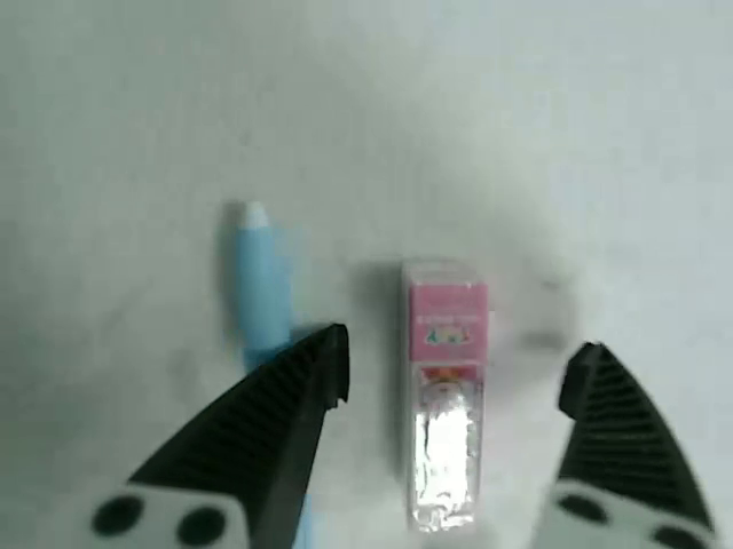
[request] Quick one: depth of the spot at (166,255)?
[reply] about 5.6in
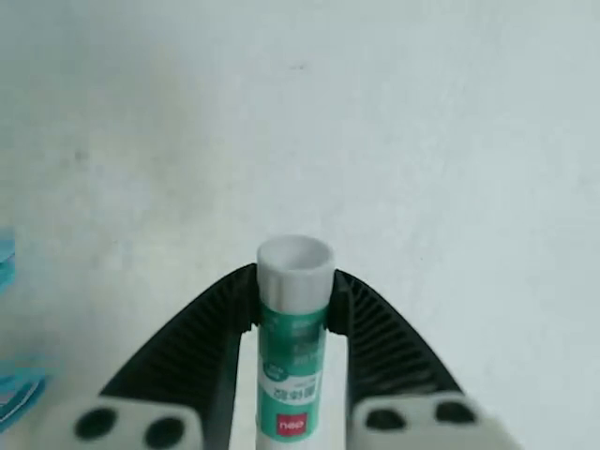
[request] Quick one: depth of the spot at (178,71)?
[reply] about 10.7in
